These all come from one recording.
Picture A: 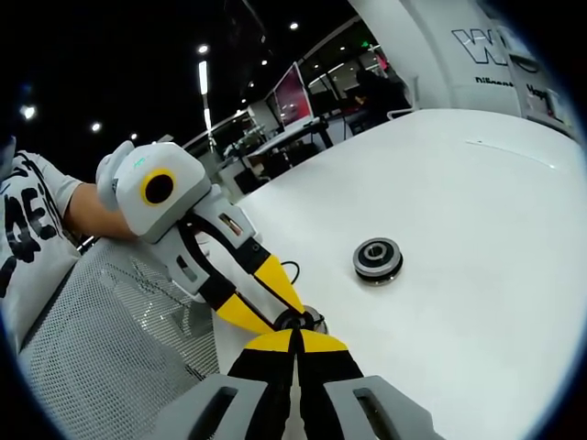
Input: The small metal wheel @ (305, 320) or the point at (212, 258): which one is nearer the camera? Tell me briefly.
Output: Looks like the small metal wheel @ (305, 320).
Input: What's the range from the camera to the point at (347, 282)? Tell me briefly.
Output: Looks like 16.6cm.
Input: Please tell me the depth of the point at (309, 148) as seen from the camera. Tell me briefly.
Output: Its depth is about 224.5cm.
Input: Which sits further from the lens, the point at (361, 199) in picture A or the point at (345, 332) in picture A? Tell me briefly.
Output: The point at (361, 199) in picture A is the more distant one.
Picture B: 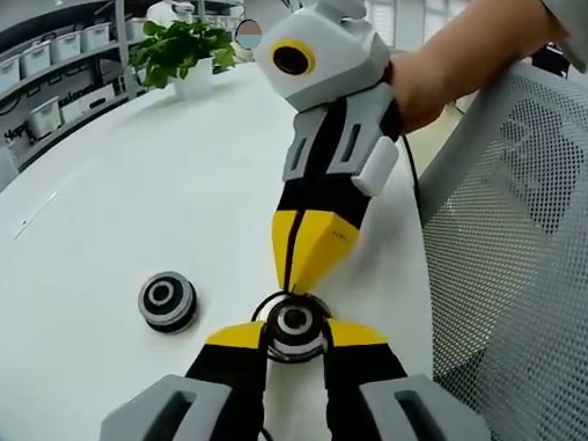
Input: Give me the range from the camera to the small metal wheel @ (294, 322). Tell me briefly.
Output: Estimated at 12.7cm.
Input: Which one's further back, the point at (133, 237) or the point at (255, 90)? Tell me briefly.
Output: That's the point at (255, 90).
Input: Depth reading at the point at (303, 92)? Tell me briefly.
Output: Its depth is about 14.8cm.
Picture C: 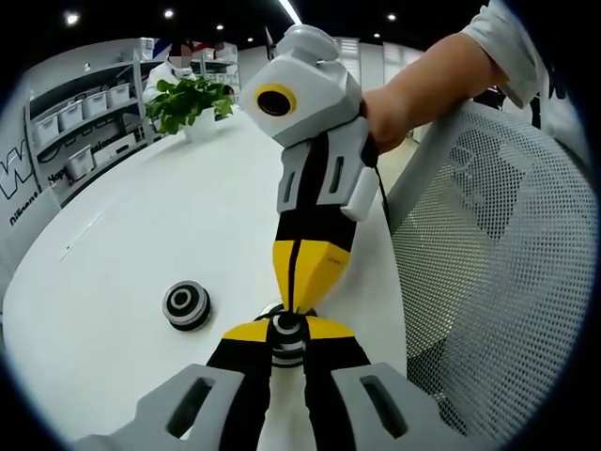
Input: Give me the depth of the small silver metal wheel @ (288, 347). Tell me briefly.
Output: 11.3cm from the camera.
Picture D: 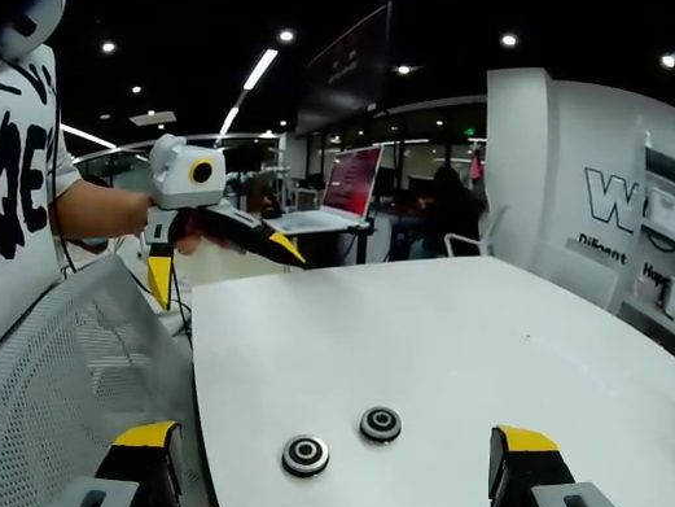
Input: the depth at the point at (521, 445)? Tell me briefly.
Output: The depth is 6.8cm.
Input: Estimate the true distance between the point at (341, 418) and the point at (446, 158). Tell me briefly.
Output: Looks like 379.7cm.
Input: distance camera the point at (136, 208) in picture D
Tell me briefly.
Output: 25.7cm from the camera.
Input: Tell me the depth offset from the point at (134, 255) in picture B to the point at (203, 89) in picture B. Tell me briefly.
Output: By about 49.8cm.
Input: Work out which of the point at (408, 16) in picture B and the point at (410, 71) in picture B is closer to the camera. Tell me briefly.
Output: The point at (410, 71) in picture B is nearer.
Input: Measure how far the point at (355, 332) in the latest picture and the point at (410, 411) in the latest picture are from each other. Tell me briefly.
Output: Best guess: 18.4cm.
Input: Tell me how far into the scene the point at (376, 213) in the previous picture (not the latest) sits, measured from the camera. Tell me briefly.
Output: I'd estimate 24.4cm.
